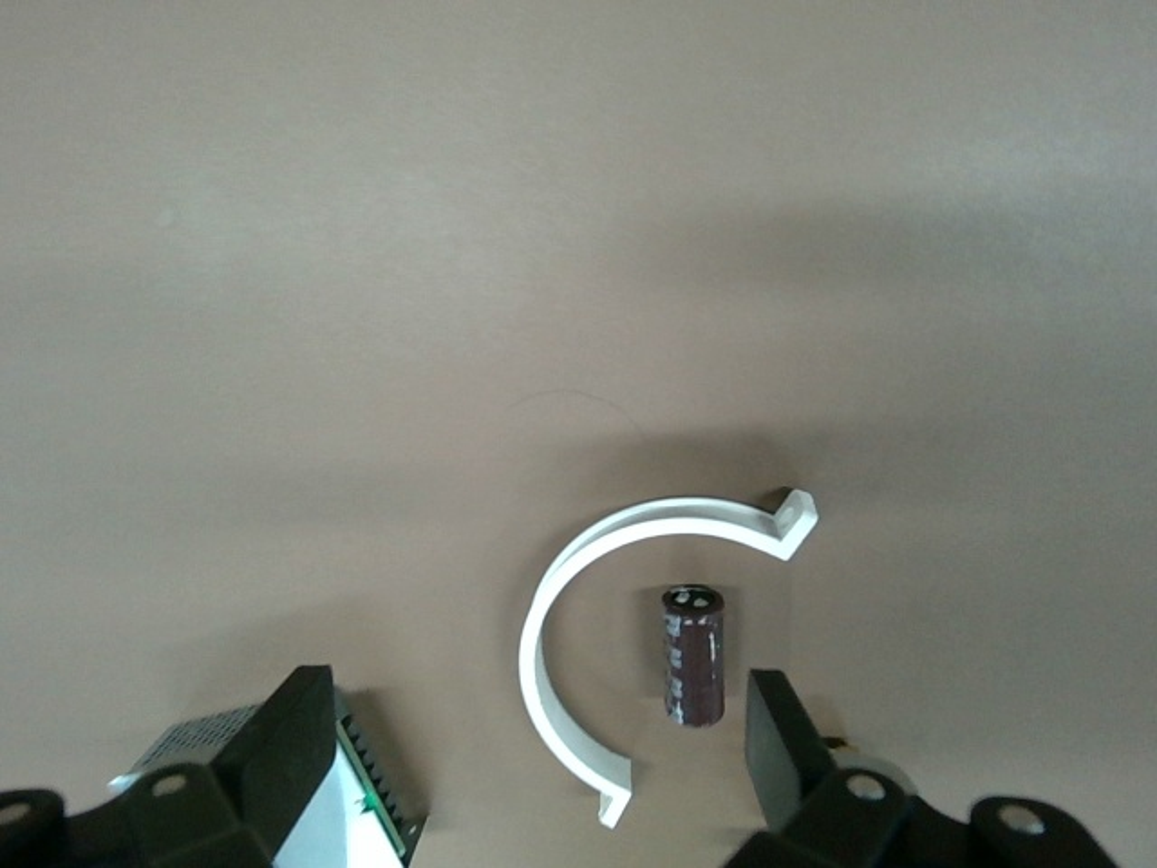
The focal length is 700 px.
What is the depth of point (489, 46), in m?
0.28
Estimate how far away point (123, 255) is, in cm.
32.0
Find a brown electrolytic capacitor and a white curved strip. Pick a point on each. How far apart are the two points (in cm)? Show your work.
Brown electrolytic capacitor: pixel (693, 606), depth ~ 32.6 cm
White curved strip: pixel (778, 534), depth ~ 31.1 cm
Gap in the image plane ~ 5.0 cm
Depth gap = 32.6 - 31.1 = 1.5 cm
Straight-line distance = sqrt(gap in the image plane**2 + depth gap**2) = sqrt(5.0**2 + 1.5**2) = 5.2 cm
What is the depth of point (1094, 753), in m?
0.35
